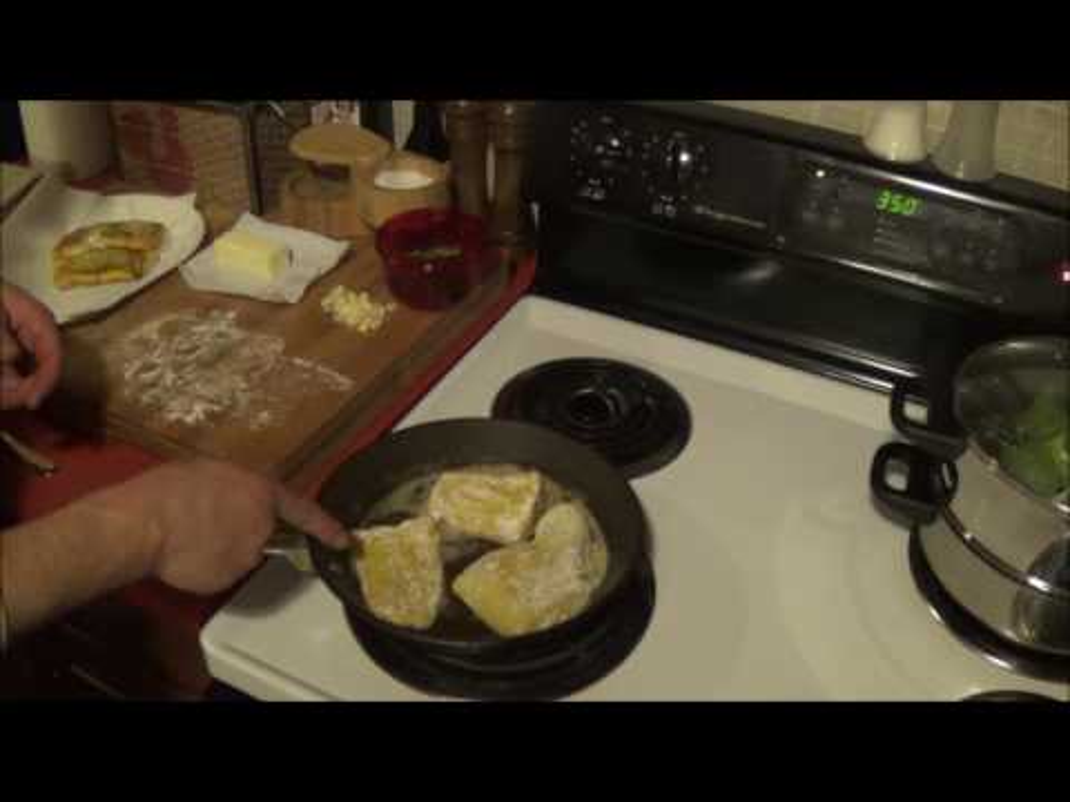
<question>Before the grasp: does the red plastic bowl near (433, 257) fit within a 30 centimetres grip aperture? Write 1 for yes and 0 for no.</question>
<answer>1</answer>
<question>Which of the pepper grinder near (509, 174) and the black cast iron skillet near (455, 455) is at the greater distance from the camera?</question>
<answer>The pepper grinder, I'd say.</answer>
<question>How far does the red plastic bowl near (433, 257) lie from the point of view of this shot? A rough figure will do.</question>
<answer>The camera is 157 centimetres from the red plastic bowl near (433, 257).</answer>
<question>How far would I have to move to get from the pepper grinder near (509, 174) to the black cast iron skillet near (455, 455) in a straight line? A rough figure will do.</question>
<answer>Straight line: 39 centimetres.</answer>
